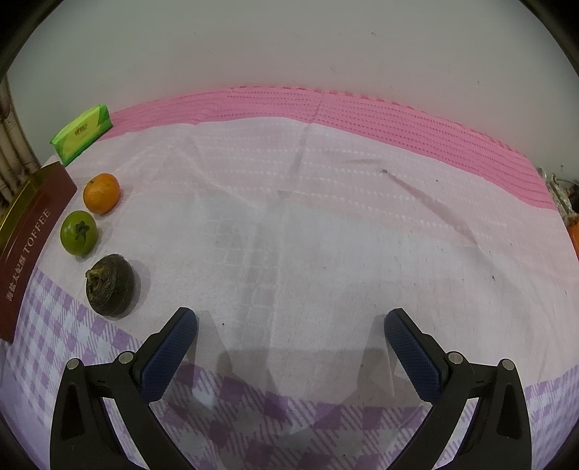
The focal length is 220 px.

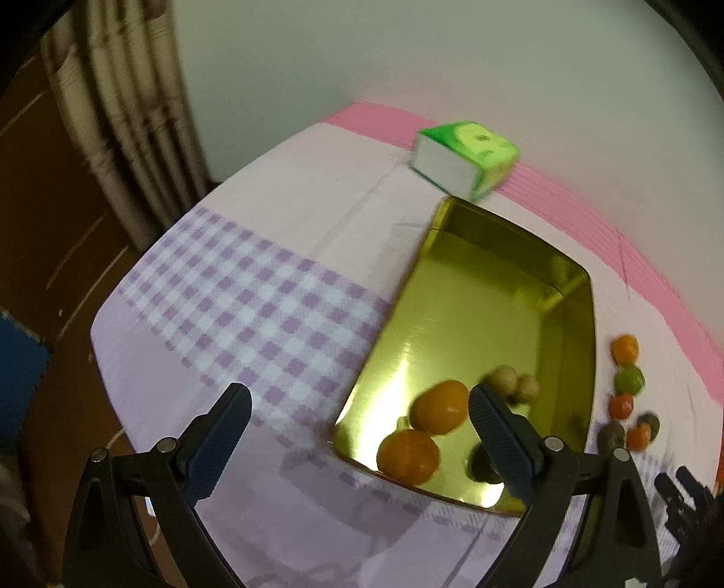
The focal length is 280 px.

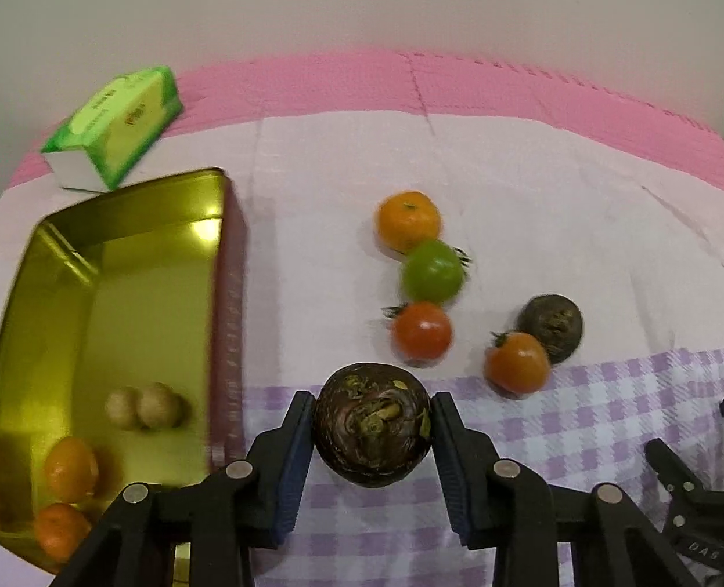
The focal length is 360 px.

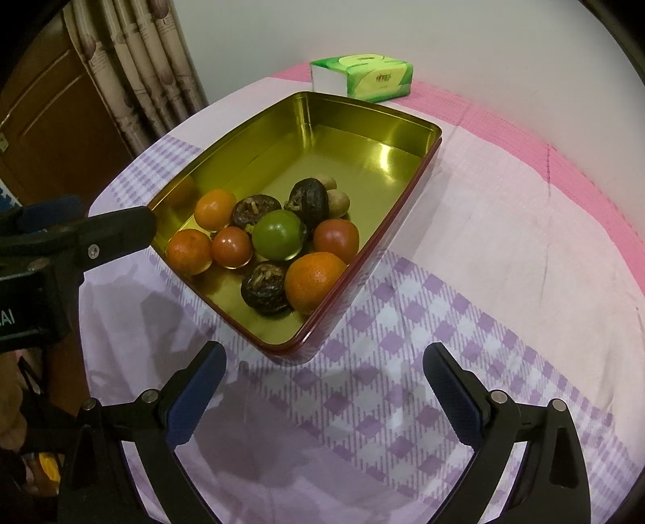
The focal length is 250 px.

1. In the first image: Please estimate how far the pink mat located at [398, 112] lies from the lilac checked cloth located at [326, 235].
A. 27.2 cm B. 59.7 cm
A
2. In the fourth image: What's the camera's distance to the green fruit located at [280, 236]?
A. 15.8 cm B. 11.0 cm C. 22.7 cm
A
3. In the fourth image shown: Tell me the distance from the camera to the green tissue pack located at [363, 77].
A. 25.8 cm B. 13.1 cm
A
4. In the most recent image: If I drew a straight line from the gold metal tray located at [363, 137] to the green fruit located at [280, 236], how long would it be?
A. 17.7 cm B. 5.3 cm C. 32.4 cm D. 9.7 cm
A
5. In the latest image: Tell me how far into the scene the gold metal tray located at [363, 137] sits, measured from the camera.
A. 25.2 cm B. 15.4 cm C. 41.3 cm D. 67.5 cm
A
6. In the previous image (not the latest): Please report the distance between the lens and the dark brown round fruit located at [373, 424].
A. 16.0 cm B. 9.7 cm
B
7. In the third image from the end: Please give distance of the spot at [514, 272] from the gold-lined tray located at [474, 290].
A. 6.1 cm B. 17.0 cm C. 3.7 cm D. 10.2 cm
A
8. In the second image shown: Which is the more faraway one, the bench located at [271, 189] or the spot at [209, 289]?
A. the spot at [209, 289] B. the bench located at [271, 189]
B
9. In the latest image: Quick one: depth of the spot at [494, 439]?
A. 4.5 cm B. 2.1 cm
A
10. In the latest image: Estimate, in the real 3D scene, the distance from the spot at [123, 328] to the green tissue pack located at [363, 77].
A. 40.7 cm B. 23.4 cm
A
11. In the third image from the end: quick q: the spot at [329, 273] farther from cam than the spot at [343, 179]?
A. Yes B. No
B
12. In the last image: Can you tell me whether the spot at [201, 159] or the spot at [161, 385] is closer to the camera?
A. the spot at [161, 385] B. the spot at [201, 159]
A
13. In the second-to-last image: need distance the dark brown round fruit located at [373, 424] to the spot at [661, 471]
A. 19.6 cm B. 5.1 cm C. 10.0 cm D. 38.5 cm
A
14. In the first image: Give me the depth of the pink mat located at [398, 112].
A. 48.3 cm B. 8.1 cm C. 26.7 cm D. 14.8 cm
C
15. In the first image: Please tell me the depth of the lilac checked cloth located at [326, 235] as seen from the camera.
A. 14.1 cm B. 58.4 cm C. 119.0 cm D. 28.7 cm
A
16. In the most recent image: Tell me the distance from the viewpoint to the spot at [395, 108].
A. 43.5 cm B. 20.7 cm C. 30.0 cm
C
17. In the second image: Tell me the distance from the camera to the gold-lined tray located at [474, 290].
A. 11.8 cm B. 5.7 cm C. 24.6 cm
C
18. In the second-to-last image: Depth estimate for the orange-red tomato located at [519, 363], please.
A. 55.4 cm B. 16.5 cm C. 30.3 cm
B
